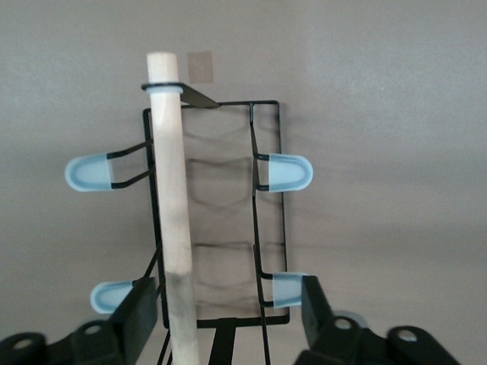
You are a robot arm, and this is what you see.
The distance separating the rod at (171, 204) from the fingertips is 54 mm.
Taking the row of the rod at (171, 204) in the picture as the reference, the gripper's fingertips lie below it.
